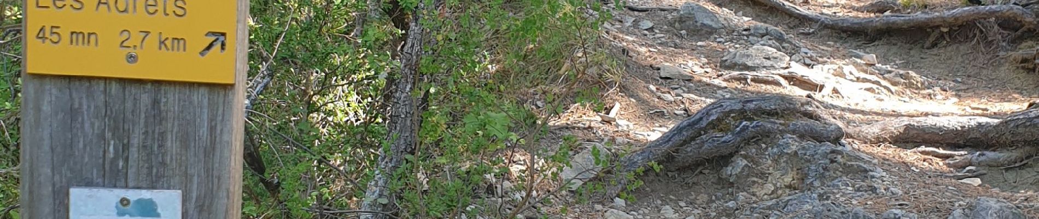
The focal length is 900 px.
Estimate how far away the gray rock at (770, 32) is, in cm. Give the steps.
Edge pixels: (749, 27), (786, 35)
True span ≈ 34.3 cm
Span in pixels = √((786 - 749)² + (35 - 27)²) = 38 px
Depth = focal length × true span / span in pixels = 900 × 34.3 / 38 = 812.4 cm
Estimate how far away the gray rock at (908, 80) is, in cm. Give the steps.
Edge pixels: (882, 75), (928, 85)
True span ≈ 37.1 cm
Span in pixels = √((928 - 882)² + (85 - 75)²) = 47 px
Depth = focal length × true span / span in pixels = 900 × 37.1 / 47 = 710.4 cm
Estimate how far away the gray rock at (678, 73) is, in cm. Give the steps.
Edge pixels: (658, 70), (693, 75)
True span ≈ 26.9 cm
Span in pixels = √((693 - 658)² + (75 - 70)²) = 35 px
Depth = focal length × true span / span in pixels = 900 × 26.9 / 35 = 691.7 cm
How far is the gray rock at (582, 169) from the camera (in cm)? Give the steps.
Edge pixels: (562, 181), (608, 150)
True span ≈ 29.8 cm
Span in pixels = √((608 - 562)² + (181 - 150)²) = 55 px
Depth = focal length × true span / span in pixels = 900 × 29.8 / 55 = 487.6 cm
